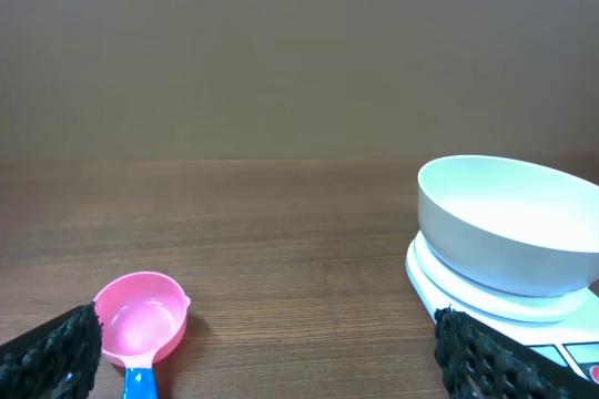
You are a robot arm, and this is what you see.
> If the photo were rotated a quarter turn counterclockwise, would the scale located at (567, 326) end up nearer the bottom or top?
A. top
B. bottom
A
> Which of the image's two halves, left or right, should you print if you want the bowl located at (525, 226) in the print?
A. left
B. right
B
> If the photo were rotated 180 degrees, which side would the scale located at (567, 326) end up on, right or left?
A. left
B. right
A
